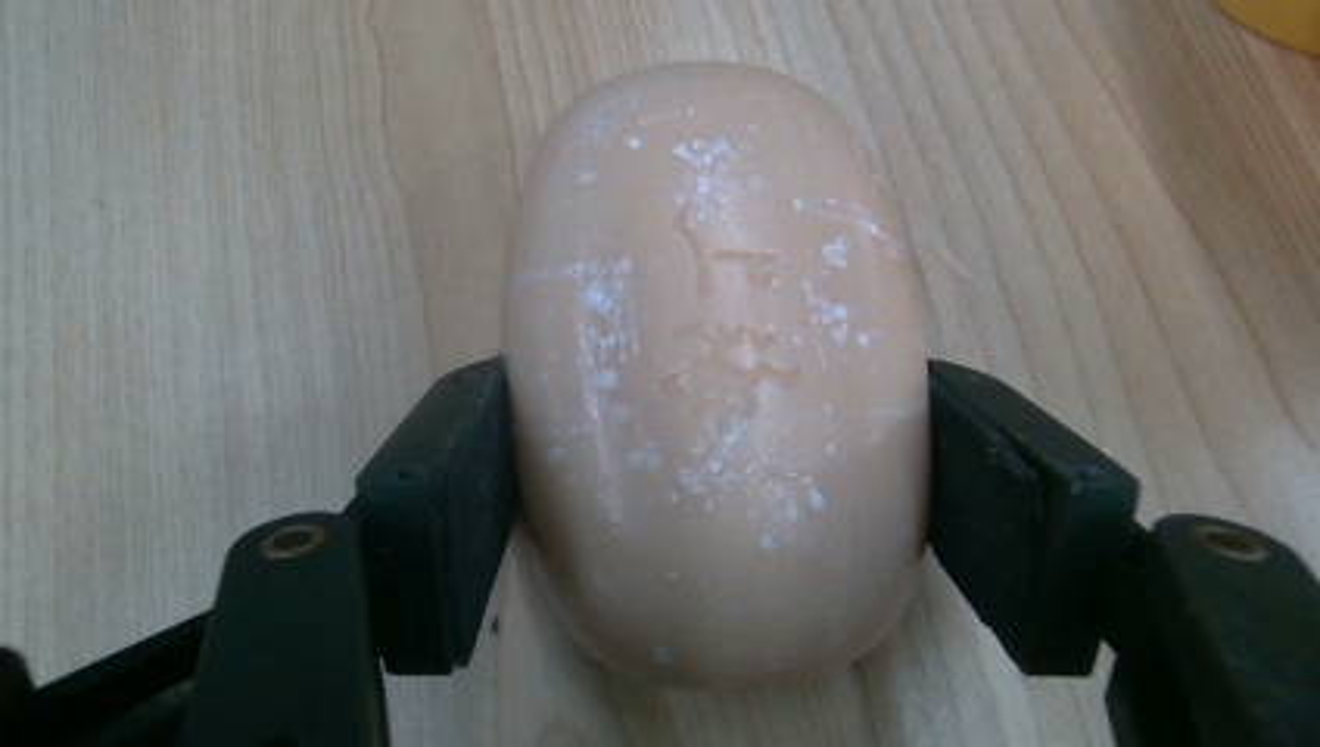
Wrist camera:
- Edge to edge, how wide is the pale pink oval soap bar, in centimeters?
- 5.0cm
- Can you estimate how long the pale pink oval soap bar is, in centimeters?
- 7.8cm
